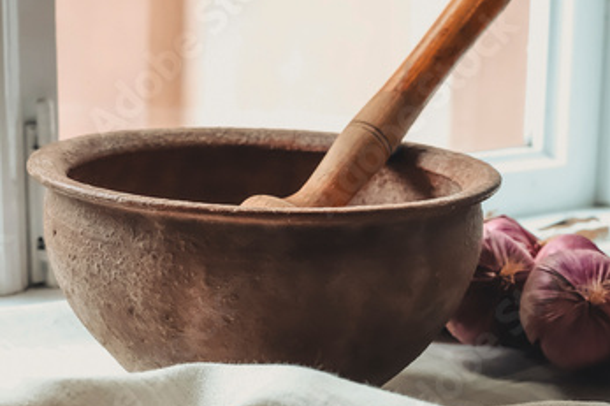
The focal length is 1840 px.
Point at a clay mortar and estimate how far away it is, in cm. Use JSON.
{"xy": [257, 262], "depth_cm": 73.5}
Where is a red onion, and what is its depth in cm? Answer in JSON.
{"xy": [577, 308], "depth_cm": 87.4}
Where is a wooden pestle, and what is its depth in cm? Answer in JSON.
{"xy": [436, 50], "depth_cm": 84.1}
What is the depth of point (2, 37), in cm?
95.3
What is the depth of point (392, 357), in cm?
78.3
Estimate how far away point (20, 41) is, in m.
0.962
